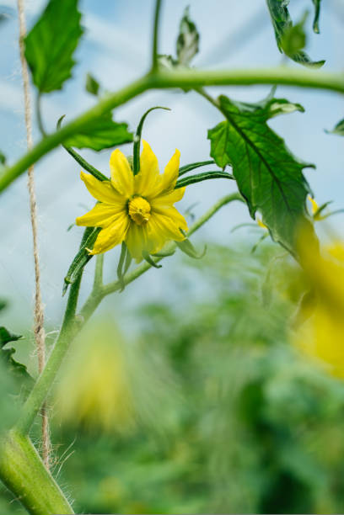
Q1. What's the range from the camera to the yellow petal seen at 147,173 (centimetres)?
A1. 18.8 cm

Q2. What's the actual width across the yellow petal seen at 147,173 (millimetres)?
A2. 5 mm

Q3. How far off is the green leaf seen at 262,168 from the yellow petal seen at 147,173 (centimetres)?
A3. 2.7 cm

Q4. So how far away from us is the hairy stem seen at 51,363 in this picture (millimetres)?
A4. 195 mm

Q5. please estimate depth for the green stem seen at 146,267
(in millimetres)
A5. 202 mm

